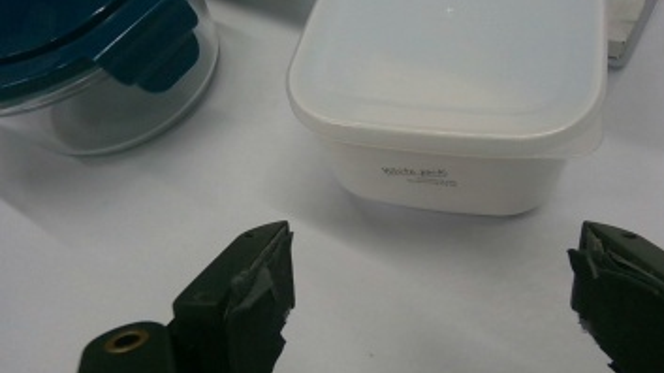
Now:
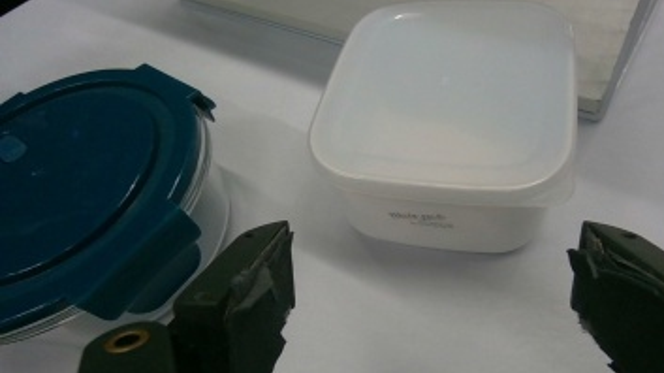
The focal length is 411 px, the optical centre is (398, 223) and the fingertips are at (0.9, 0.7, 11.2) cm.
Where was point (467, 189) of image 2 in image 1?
[475, 137]
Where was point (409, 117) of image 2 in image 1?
[406, 54]
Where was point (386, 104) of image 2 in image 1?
[379, 39]
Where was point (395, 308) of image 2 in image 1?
[390, 276]
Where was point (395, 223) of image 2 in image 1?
[390, 180]
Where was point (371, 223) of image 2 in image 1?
[362, 180]
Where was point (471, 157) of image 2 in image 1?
[479, 100]
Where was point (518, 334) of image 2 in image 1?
[529, 306]
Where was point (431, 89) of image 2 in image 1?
[433, 22]
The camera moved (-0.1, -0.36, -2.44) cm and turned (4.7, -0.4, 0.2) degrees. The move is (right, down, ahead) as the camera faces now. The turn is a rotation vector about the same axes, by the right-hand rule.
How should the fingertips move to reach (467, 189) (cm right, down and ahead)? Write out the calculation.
Match in image 1: (475, 137)
Lens distortion: small
Without the rotation = (475, 137) rotated by (-4.7, 0.4, -0.2) degrees = (477, 171)
Shift in y = 171 - 189 = -18 px
Pixels from centre = 171 - 223 = -52 px
Depth = (focal length * move down - pixels from centre * move ahead) / shift = (411 * (-0.36) - (-52) * (-2.44)) / (-18) = (-147.96 - 126.88) / (-18) = -274.84 / (-18) = 15.3 cm
Right of the camera = (x - centre x) * depth / focal length = (467 - 398) * 15.3 / 411 = 2.6 cm
Down from the camera = (y - centre y) * depth / focal length = (189 - 223) * 15.3 / 411 = -1.3 cm
From the fingertips = (right, down, depth) - fingertips = (2.6, -1.3, 15.3) - (0.9, 0.7, 11.2) = (1.7, -2.0, 4.1) cm
Is that point where the fingertips would close? no
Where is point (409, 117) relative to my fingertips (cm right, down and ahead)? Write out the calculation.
Match in image 1: (406, 54)
Lens distortion: small
Without the rotation = (406, 54) rotated by (-4.7, 0.4, -0.2) degrees = (408, 92)
Shift in y = 92 - 117 = -25 px
Pixels from centre = 92 - 223 = -131 px
Depth = (focal length * move down - pixels from centre * move ahead) / shift = (411 * (-0.36) - (-131) * (-2.44)) / (-25) = (-147.96 - 319.64) / (-25) = -467.6 / (-25) = 18.7 cm
Right of the camera = (x - centre x) * depth / focal length = (409 - 398) * 18.7 / 411 = 0.5 cm
Down from the camera = (y - centre y) * depth / focal length = (117 - 223) * 18.7 / 411 = -4.8 cm
From the fingertips = (right, down, depth) - fingertips = (0.5, -4.8, 18.7) - (0.9, 0.7, 11.2) = (-0.4, -5.5, 7.5) cm
Is that point where the fingertips would close? no
